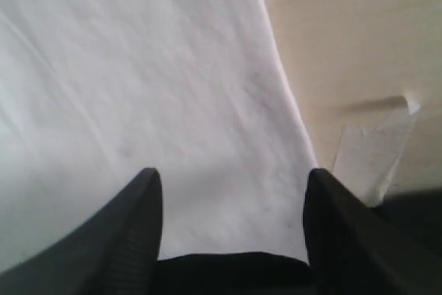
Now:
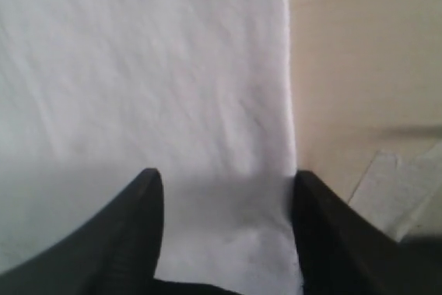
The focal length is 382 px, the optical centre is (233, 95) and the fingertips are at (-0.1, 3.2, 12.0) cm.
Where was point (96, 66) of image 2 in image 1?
[128, 81]
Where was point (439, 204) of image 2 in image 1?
[407, 164]
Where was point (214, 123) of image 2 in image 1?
[228, 111]
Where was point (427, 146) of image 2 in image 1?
[384, 116]
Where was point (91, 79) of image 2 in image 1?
[126, 91]
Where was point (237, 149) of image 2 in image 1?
[252, 130]
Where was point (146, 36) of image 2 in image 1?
[157, 48]
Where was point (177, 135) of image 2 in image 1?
[198, 126]
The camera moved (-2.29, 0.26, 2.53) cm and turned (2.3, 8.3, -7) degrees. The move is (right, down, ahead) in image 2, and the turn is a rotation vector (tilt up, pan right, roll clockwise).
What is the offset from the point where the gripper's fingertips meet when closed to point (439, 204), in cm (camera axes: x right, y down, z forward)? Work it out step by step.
Match in image 1: (407, 164)
Lens distortion: small
Without the rotation = (407, 164) rotated by (-2.3, -8.3, 7) degrees = (335, 193)
Shift in x = 335 − 439 = -104 px
Pixels from centre = 335 − 233 = 102 px
Depth = (focal length × move right − pixels from centre × move ahead) / shift = (382 × (-2.29) − 102 × 2.53) / (-104) = (-874.78 − 258.06) / (-104) = -1132.84 / (-104) = 10.9 cm
Right of the camera = (x − centre x) × depth / focal length = (439 − 233) × 10.9 / 382 = 5.9 cm
Down from the camera = (y − centre y) × depth / focal length = (204 − 95) × 10.9 / 382 = 3.1 cm
From the fingertips = (right, down, depth) − fingertips = (5.9, 3.1, 10.9) − (-0.1, 3.2, 12.0) = (6.0, -0.1, -1.1) cm
Between the fingers? no
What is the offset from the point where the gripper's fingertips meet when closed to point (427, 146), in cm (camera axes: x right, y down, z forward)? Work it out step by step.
Match in image 1: (384, 116)
Lens distortion: small
Without the rotation = (384, 116) rotated by (-2.3, -8.3, 7) degrees = (319, 144)
Shift in x = 319 − 427 = -108 px
Pixels from centre = 319 − 233 = 86 px
Depth = (focal length × move right − pixels from centre × move ahead) / shift = (382 × (-2.29) − 86 × 2.53) / (-108) = (-874.78 − 217.58) / (-108) = -1092.36 / (-108) = 10.1 cm
Right of the camera = (x − centre x) × depth / focal length = (427 − 233) × 10.1 / 382 = 5.1 cm
Down from the camera = (y − centre y) × depth / focal length = (146 − 95) × 10.1 / 382 = 1.3 cm
From the fingertips = (right, down, depth) − fingertips = (5.1, 1.3, 10.1) − (-0.1, 3.2, 12.0) = (5.2, -1.9, -1.9) cm
Between the fingers? no
